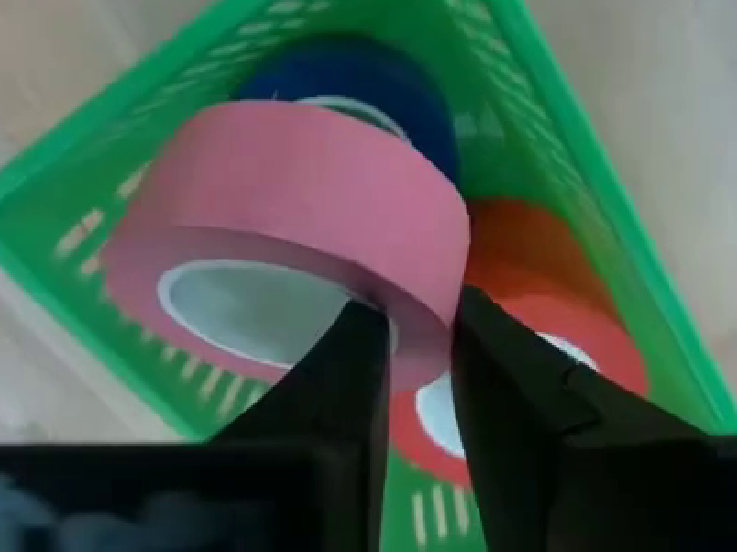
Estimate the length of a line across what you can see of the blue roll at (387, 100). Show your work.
Physical span ≈ 4.9 cm
Edges: (270, 57), (452, 125)
Span in pixels = √((452 - 270)² + (125 - 57)²) = 194 px
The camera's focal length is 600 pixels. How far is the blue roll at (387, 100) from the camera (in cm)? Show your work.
Depth = focal length · physical span / span in pixels = 600 · 4.9 / 194 = 15.2 cm
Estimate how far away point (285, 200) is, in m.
0.09
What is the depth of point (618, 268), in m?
0.18
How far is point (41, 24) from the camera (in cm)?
15.8
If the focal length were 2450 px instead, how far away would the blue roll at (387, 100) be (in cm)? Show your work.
Depth = focal length · physical span / span in pixels = 2450 · 4.9 / 194 = 61.9 cm
